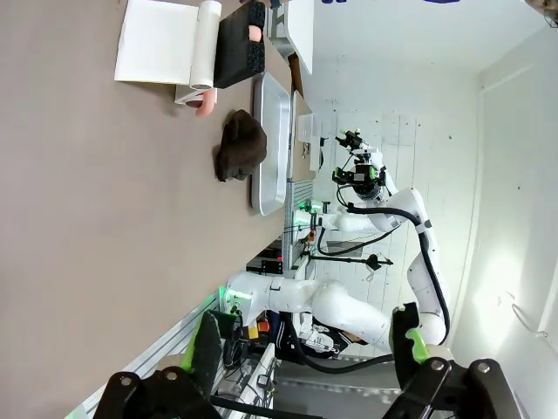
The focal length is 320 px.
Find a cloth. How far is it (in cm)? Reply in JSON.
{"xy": [240, 147], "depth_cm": 56.9}
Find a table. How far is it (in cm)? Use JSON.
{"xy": [105, 219], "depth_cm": 30.4}
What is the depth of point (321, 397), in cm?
319.0
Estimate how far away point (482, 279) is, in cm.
291.6
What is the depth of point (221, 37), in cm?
31.9
